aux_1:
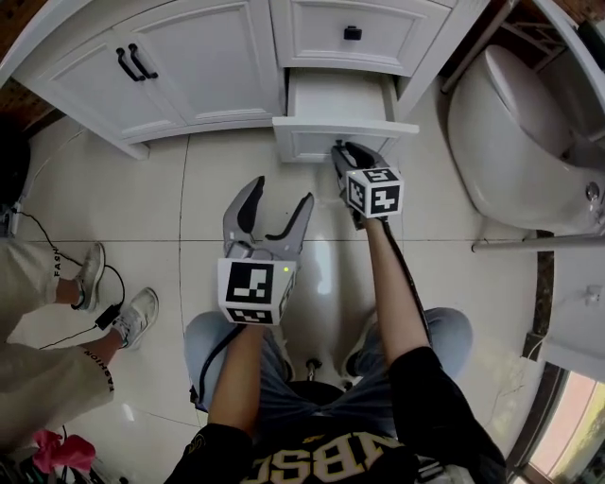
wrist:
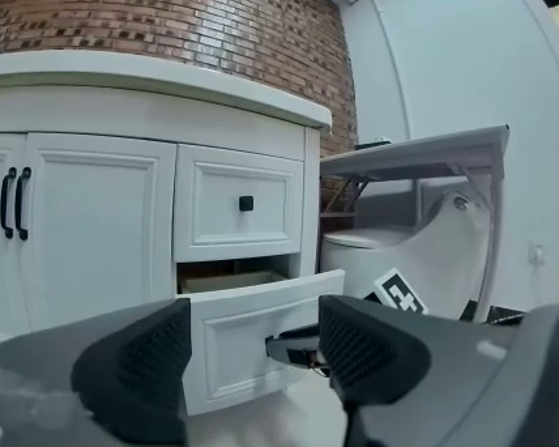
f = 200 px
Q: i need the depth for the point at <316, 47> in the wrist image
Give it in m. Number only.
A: 0.947
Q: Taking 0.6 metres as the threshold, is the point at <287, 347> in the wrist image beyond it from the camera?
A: No
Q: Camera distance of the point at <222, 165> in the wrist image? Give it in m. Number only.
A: 0.351
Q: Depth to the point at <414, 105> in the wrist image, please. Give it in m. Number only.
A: 0.863
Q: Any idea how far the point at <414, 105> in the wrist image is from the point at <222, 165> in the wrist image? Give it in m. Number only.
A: 1.116
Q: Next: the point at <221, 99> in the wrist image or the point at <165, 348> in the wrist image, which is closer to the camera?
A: point at <165, 348> in the wrist image
